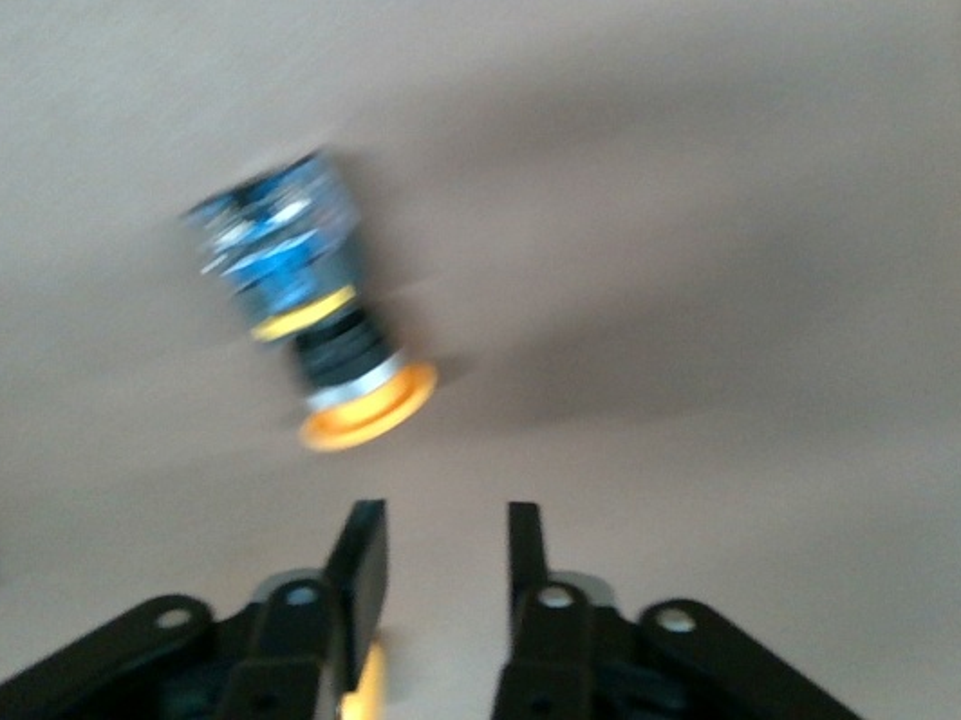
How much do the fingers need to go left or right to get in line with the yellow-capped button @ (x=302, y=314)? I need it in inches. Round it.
2 in left.

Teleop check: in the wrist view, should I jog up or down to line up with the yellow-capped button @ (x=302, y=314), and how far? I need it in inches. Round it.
2 in up.

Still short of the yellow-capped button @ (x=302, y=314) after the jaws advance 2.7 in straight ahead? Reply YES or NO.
NO.

